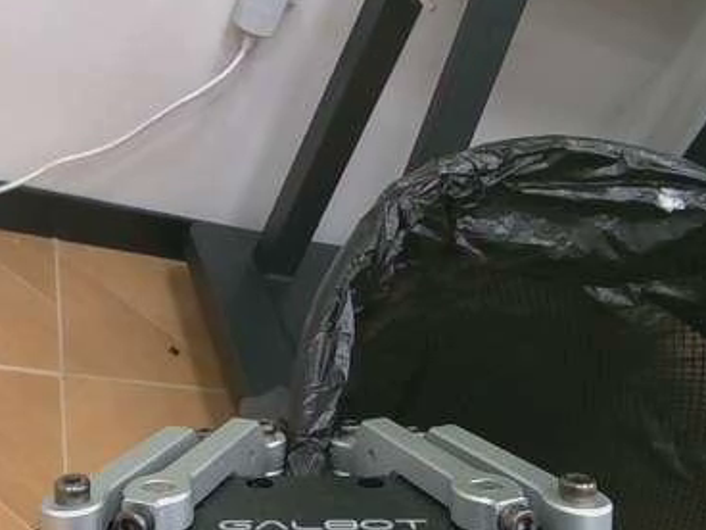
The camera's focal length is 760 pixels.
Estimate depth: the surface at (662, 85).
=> roughly 1.057 m
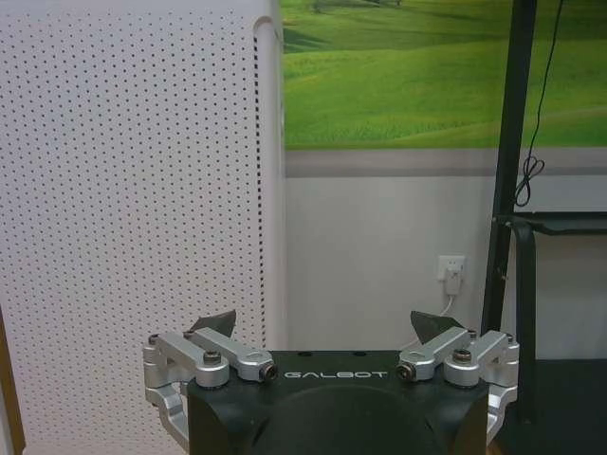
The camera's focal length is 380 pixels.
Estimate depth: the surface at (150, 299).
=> roughly 0.712 m
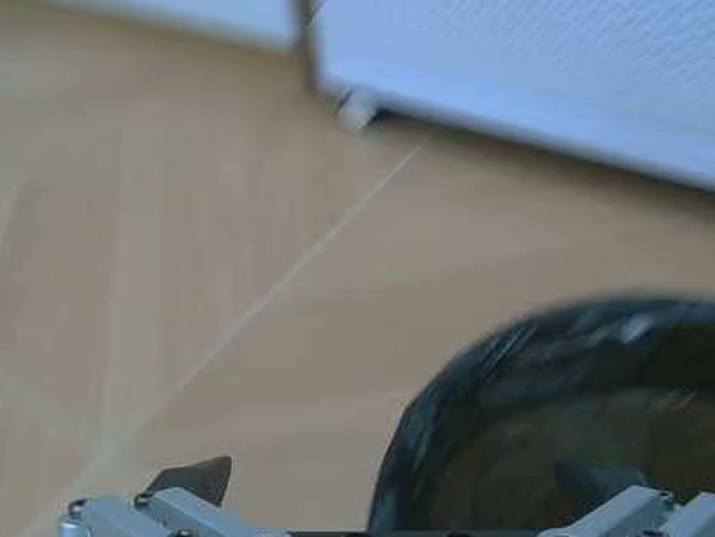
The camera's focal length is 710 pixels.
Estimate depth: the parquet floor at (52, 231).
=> roughly 0.806 m
